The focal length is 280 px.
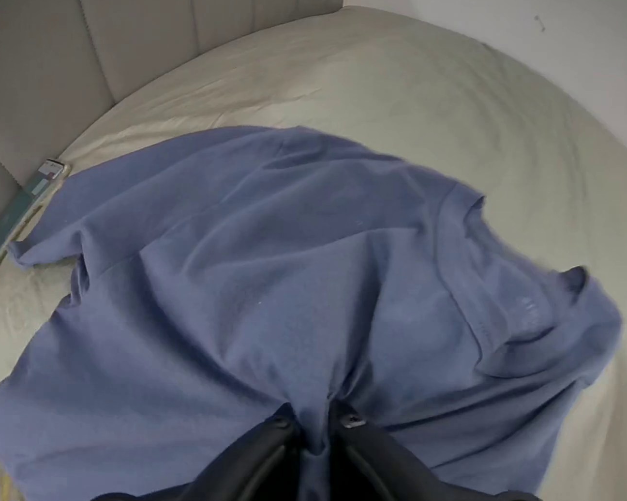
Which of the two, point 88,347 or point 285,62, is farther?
point 285,62

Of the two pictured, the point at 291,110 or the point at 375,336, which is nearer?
the point at 375,336

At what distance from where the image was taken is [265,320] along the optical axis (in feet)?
0.404

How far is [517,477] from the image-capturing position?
9.3 centimetres

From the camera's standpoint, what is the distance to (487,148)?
228mm

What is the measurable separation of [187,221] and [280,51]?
12.65 inches

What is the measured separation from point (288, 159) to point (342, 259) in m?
0.088

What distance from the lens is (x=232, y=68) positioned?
29.8 centimetres

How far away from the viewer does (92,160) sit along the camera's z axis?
0.665ft

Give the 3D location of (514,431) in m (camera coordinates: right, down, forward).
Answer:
(0.121, 0.102, 0.109)

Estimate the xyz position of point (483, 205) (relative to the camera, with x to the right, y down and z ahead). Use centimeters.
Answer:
(12.7, -3.8, 18.2)

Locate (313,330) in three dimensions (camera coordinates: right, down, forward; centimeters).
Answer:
(0.0, 3.5, 11.9)

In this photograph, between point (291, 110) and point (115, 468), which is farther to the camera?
point (291, 110)

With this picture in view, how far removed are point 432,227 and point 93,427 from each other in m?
0.237

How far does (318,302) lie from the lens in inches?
4.96

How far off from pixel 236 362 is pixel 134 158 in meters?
0.189

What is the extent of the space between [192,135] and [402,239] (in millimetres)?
182

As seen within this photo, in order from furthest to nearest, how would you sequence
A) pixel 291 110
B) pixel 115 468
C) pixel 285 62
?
pixel 285 62
pixel 291 110
pixel 115 468

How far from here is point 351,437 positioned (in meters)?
0.068

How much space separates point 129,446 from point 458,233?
23.8 cm

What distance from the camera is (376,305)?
13.6cm

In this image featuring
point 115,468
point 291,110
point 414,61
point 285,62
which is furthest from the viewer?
point 414,61

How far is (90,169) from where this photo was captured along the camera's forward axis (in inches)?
7.55
